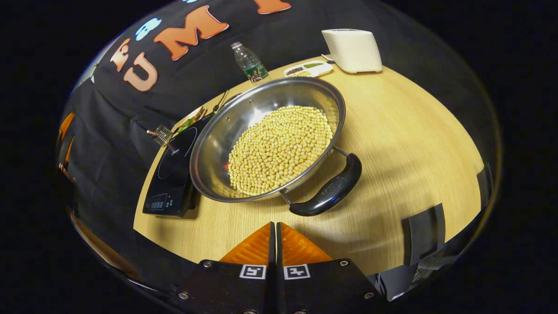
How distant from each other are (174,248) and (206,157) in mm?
246

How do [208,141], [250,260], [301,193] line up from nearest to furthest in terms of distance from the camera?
[250,260]
[301,193]
[208,141]

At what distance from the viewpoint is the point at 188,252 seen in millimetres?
184

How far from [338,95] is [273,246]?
19.3 cm

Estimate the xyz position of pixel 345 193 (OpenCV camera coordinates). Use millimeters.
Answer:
(50, 31, 100)

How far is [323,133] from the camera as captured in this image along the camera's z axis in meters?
0.200

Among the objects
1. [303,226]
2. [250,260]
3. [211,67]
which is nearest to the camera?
[250,260]

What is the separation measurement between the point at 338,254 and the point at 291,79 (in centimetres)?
30.6

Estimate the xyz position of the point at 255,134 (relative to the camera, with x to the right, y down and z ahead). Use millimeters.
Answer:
(-44, -48, 274)

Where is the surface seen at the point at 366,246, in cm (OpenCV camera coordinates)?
(9.2, 10.3, 10.8)

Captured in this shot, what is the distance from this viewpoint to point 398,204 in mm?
119

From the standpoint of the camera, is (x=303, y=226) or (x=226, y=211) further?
(x=226, y=211)

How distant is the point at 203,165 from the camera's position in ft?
0.733

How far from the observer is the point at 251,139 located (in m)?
0.270

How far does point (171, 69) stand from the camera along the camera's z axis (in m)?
0.515

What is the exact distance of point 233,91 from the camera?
24.49 inches

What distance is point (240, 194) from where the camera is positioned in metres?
0.196

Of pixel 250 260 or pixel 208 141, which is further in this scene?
pixel 208 141

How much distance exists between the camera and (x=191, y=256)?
17.6 centimetres

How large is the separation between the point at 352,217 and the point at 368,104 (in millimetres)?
227

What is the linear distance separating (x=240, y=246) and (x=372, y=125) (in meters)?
0.246

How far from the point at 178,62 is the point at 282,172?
33.19 inches

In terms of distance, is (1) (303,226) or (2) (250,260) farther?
(1) (303,226)
